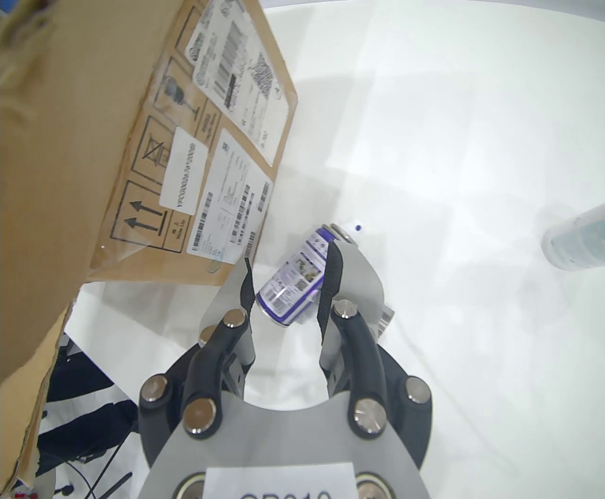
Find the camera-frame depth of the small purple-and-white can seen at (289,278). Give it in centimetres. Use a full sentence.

Judging by eye, the small purple-and-white can seen at (289,278) is 19.5 centimetres from the camera.

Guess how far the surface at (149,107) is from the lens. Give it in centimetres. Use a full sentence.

The z-distance from the camera to the surface at (149,107) is 11.8 centimetres.

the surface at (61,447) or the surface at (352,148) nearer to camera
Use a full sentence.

Between the surface at (61,447) and the surface at (352,148), the one that comes first in depth is the surface at (352,148).

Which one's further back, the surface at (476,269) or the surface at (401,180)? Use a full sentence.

Comparing the surface at (476,269) with the surface at (401,180), the object at greater depth is the surface at (401,180).

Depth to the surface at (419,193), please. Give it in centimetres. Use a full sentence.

Looking through the camera, the surface at (419,193) is about 21.3 centimetres away.

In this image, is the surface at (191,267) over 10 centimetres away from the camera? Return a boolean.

true

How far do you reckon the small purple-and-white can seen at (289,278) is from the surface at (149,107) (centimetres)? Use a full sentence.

The Euclidean distance from the small purple-and-white can seen at (289,278) to the surface at (149,107) measures 14.7 centimetres.

